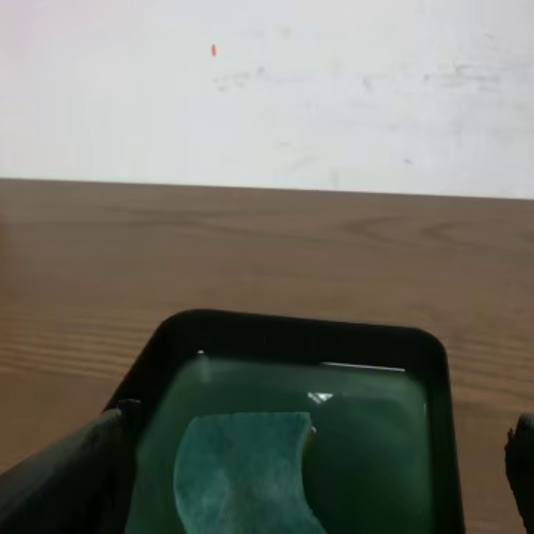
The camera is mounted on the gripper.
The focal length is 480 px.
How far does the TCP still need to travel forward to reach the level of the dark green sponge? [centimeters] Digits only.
8.5

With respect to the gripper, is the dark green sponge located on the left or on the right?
left

